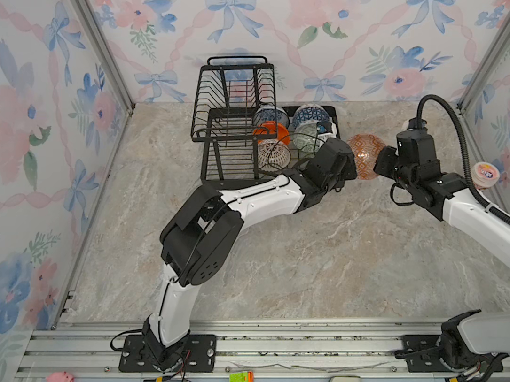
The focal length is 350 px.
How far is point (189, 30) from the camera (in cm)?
104.1
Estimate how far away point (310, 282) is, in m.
0.855
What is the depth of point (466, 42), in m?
1.069
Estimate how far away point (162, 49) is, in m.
1.090
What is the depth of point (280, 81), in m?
1.192
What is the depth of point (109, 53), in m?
1.073
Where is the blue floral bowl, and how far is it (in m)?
(268, 113), 1.120 m
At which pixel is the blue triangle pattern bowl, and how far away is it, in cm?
(309, 111), 112.6 cm
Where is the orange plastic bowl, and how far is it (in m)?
(267, 131), 0.808 m
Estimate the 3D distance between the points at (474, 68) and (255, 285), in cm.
95.0
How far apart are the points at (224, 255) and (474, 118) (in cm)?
105.0
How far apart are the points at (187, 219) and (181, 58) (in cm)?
71.7
